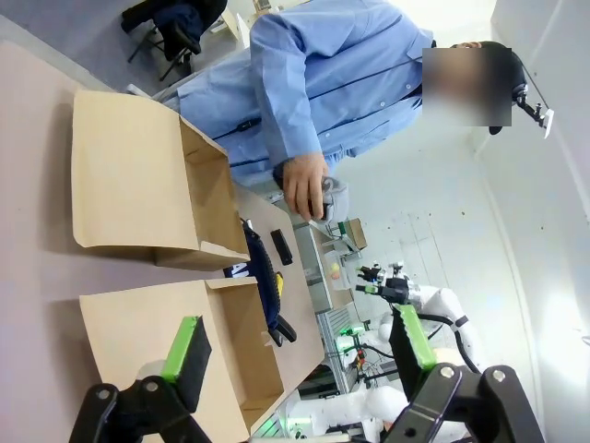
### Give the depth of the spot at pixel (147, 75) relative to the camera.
198.3 centimetres

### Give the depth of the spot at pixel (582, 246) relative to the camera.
191.4 centimetres

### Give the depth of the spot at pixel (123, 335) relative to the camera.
31.0 centimetres

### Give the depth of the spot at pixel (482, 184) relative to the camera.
335.9 centimetres

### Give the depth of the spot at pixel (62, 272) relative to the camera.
31.3 centimetres

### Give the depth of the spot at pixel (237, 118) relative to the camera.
72.3 centimetres

